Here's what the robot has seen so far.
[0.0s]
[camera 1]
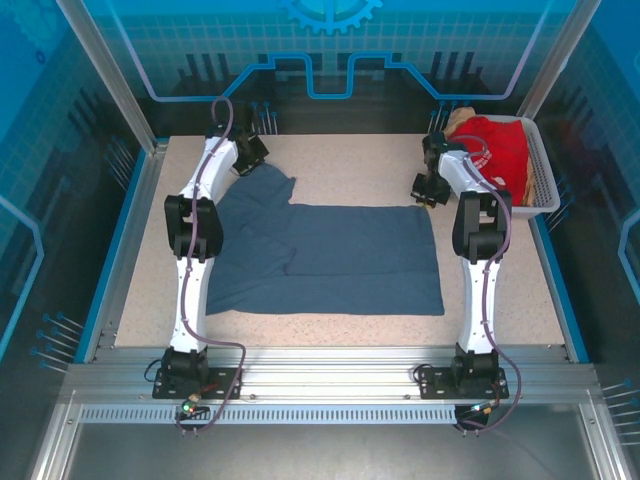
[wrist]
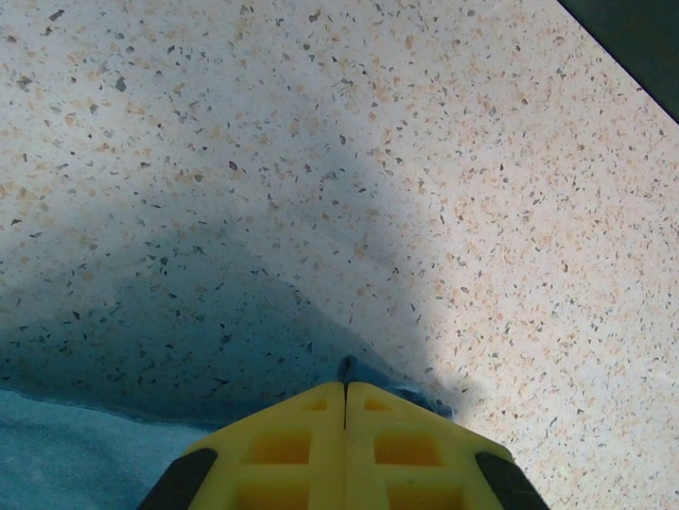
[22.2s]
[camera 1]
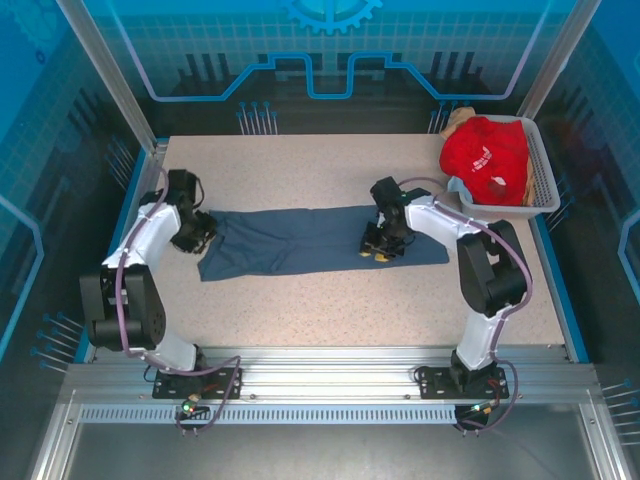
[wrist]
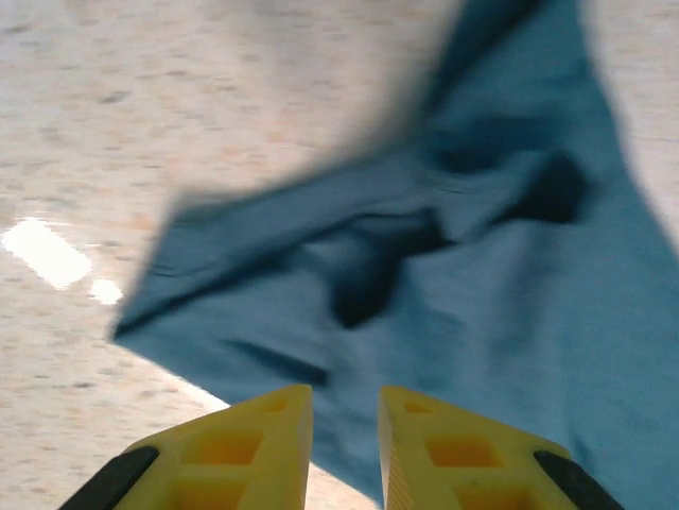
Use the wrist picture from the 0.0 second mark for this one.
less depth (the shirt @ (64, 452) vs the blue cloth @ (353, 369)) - the shirt
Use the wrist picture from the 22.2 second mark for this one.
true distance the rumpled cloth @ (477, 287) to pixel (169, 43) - 6.2 inches
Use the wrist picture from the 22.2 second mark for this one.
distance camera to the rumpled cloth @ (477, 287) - 7.5 inches
